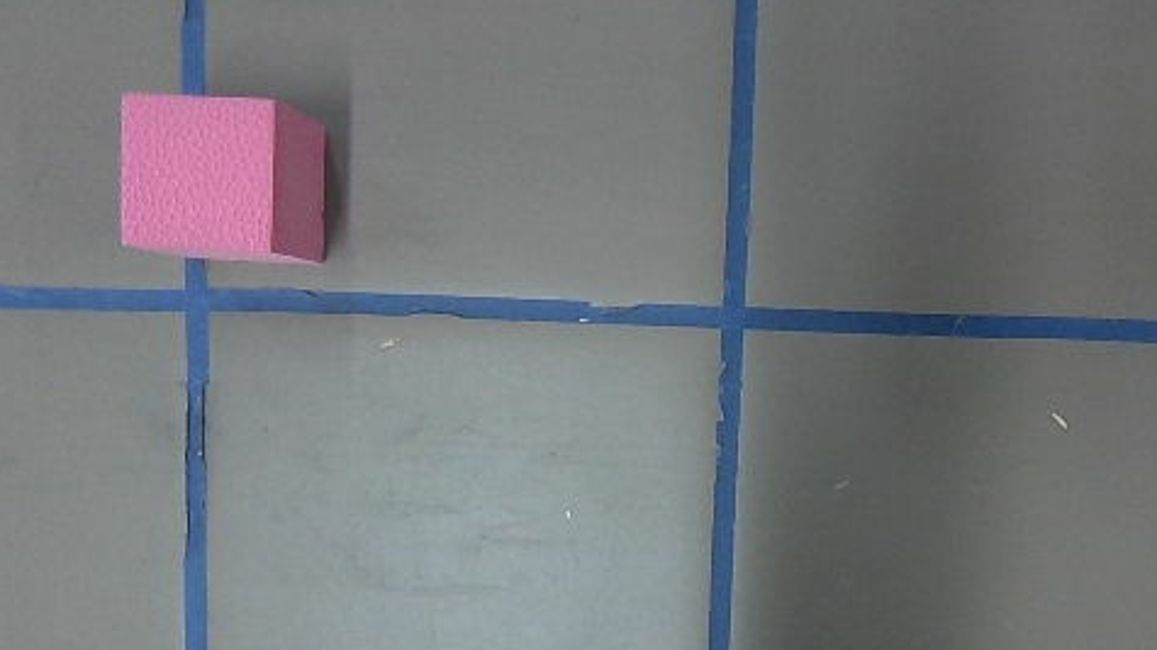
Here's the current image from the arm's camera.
- Determine whether the pinkish red block is wider than 50 mm.
- Yes.
